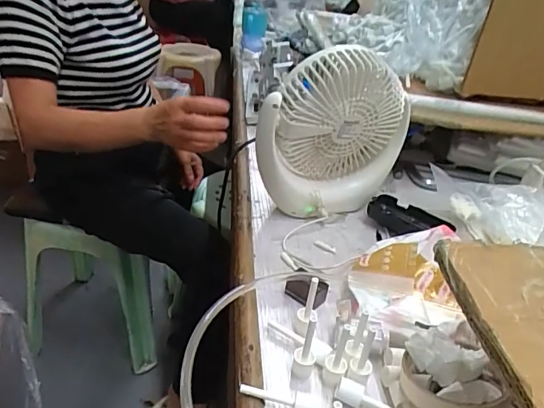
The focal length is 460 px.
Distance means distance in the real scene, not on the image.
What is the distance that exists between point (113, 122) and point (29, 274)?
0.62 m

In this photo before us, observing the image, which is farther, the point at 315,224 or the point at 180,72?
the point at 180,72

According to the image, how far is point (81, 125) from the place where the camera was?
0.68 m

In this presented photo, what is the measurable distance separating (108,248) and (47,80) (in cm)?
37.0

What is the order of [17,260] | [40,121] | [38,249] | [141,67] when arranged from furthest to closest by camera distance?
1. [17,260]
2. [38,249]
3. [141,67]
4. [40,121]

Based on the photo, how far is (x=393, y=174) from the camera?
0.74 metres

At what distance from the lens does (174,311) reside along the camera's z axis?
54.63 inches

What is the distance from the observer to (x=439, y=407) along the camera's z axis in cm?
34.2

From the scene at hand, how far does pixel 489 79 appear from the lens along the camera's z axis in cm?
76.3

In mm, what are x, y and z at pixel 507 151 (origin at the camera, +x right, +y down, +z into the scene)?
(401, -89, 785)

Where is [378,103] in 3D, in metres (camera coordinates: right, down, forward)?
(0.130, -0.123, 0.564)

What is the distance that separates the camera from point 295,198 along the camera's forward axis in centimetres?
59.4

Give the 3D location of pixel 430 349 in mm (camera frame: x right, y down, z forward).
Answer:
(129, 118, 375)

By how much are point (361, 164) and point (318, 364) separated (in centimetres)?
32.3

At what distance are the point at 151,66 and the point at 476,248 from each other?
75.9 centimetres

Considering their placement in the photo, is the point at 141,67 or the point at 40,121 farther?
the point at 141,67

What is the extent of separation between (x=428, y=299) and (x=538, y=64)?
511mm

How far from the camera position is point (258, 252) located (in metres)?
0.56

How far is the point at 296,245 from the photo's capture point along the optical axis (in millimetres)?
566

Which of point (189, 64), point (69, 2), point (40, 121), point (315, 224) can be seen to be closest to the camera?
point (315, 224)

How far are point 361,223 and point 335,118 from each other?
15.3 centimetres

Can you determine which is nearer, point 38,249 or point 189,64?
point 38,249

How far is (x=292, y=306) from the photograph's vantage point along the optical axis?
18.59 inches
